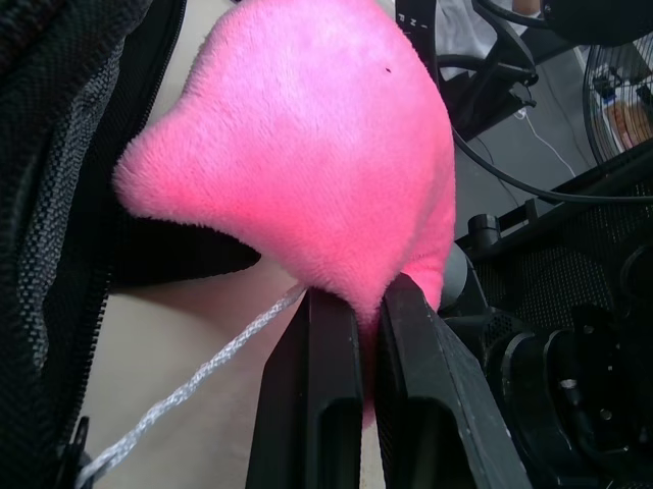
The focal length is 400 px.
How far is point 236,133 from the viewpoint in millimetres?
71

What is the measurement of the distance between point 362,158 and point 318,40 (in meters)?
0.027

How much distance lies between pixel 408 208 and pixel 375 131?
0.017 metres

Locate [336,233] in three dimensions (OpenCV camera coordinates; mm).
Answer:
(2, -2, 72)

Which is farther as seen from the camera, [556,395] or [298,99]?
[556,395]

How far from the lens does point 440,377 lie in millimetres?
61

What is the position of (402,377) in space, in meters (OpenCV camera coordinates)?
(0.012, 0.020, 0.061)

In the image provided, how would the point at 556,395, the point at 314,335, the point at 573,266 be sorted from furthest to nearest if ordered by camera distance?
the point at 573,266, the point at 556,395, the point at 314,335

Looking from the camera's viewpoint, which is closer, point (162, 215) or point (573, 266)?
point (162, 215)

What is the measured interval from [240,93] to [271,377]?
5.0 cm

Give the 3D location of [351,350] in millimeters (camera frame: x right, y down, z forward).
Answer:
(4, 17, 64)

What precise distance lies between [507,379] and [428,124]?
202mm

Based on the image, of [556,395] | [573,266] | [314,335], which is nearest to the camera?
[314,335]

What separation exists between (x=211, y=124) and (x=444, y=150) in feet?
0.183

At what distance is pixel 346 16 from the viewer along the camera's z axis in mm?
88

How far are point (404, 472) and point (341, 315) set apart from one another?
2.7cm

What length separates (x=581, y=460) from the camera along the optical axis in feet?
0.661

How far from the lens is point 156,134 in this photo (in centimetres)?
7.0

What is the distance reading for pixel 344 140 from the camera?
0.078 metres

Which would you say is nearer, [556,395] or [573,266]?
[556,395]

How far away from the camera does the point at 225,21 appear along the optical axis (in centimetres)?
8.0

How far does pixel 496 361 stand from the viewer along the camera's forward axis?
254 mm

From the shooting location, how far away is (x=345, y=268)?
71 mm
